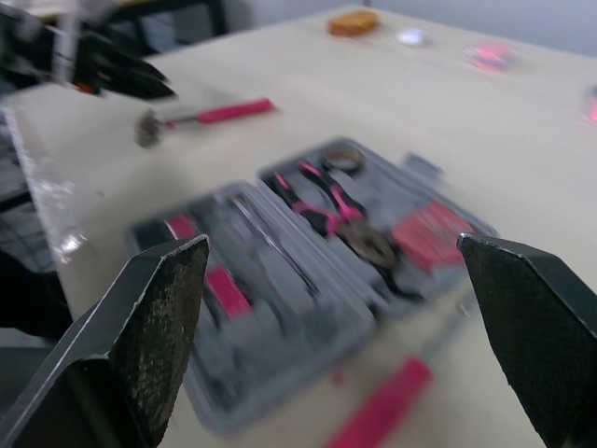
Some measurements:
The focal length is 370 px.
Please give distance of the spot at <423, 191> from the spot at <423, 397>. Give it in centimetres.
roughly 17.4 centimetres
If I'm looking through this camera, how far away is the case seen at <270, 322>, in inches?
roughly 9.5 inches
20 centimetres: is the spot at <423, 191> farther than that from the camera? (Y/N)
Y
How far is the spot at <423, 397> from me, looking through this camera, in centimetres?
roughly 21.1 centimetres
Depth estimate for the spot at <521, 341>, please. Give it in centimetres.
roughly 7.3 centimetres
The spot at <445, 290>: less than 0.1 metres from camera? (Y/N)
N
